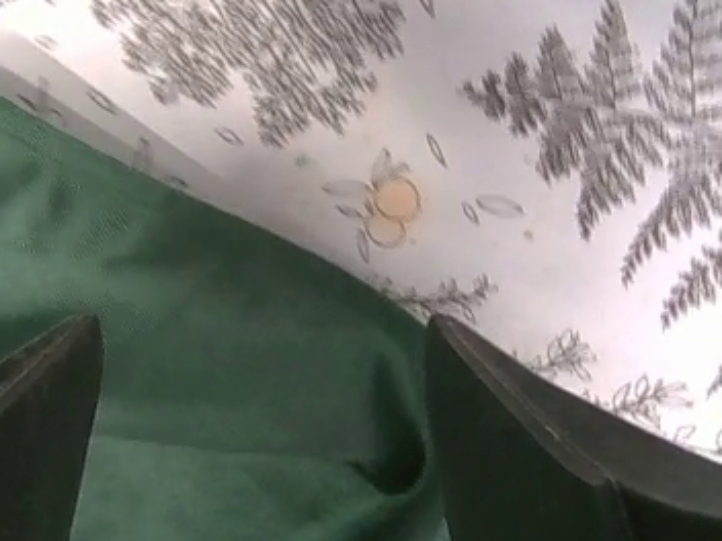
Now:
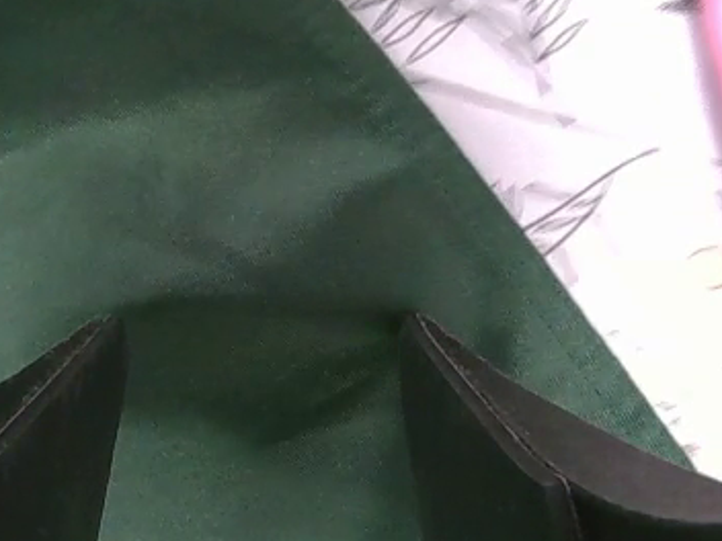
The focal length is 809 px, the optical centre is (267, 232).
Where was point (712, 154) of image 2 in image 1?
out of view
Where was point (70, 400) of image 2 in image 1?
on the gripper
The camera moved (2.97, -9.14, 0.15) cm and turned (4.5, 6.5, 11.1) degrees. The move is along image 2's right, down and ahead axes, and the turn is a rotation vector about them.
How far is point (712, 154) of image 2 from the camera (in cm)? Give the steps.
In image 1: out of view, so can't triangulate
Estimated depth ≈ 13.7 cm
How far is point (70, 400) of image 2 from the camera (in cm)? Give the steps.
In image 1: it moves with the camera, so can't triangulate
Estimated depth ≈ 11.1 cm
